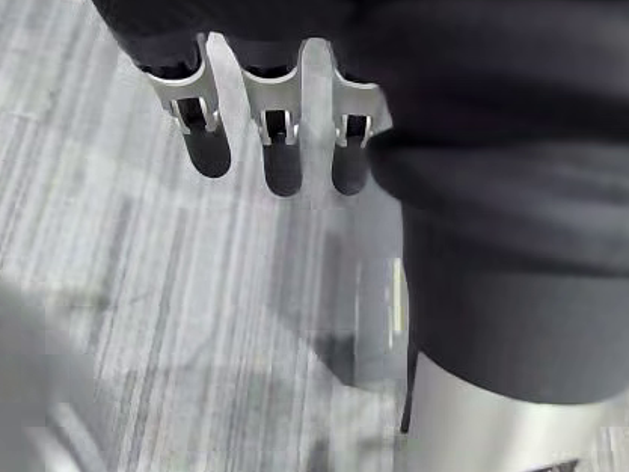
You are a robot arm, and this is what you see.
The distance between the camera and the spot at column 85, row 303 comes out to 57.7 centimeters.
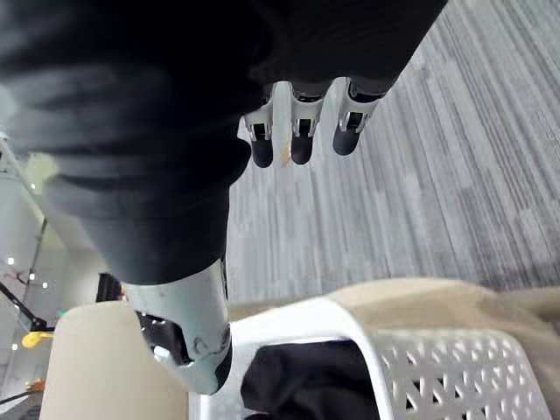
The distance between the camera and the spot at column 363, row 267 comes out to 85.2 centimeters.
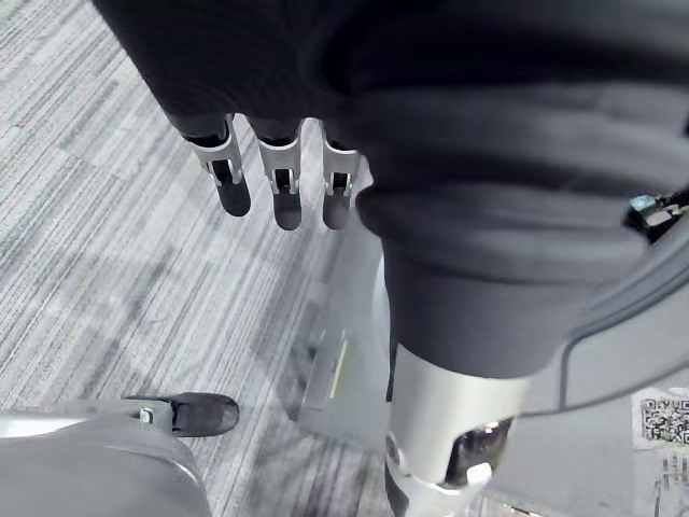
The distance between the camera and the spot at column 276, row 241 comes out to 66.7 centimeters.
